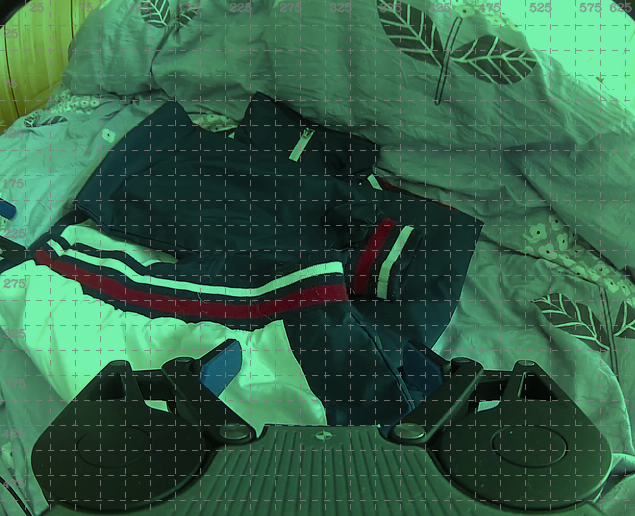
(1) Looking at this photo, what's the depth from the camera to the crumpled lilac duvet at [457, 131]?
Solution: 301mm
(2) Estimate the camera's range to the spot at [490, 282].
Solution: 295mm
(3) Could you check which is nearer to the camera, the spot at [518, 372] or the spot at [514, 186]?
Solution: the spot at [518, 372]
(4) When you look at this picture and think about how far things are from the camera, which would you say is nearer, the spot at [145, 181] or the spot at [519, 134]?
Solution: the spot at [519, 134]
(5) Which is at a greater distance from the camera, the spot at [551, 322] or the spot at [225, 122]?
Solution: the spot at [225, 122]
